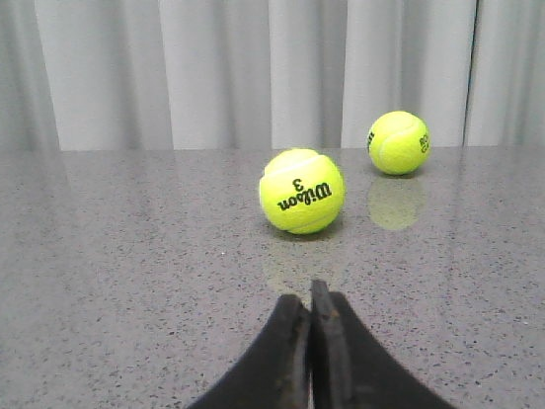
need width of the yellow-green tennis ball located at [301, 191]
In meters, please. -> about 0.07 meters
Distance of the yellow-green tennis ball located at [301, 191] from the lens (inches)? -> about 15 inches
